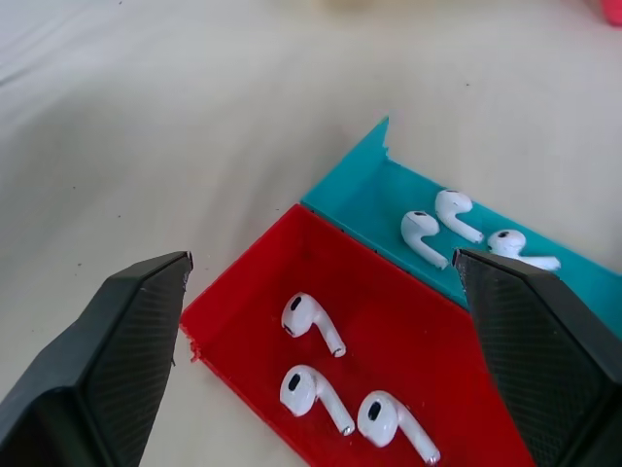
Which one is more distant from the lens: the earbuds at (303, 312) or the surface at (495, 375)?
The earbuds at (303, 312)

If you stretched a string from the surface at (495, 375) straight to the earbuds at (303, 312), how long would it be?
89 mm

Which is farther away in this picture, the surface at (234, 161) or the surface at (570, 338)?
The surface at (234, 161)

